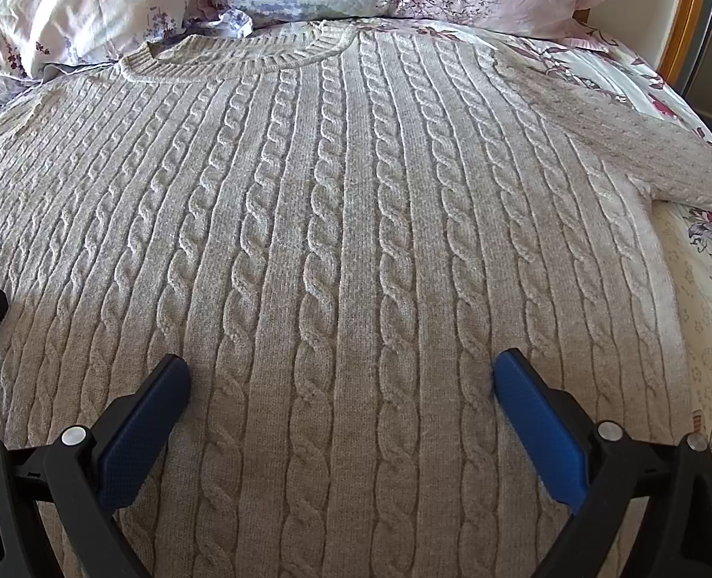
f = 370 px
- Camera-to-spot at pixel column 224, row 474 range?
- 9.0 centimeters from the camera.
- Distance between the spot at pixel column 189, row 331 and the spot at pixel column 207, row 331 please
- Best guess: 0.6 centimeters.
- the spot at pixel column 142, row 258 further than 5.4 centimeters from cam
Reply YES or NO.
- YES
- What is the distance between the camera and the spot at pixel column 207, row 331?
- 11.1 centimeters from the camera.
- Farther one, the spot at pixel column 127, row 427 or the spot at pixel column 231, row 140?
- The spot at pixel column 231, row 140 lies farther out.
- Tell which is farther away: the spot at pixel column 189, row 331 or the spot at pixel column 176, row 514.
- The spot at pixel column 189, row 331 is deeper.
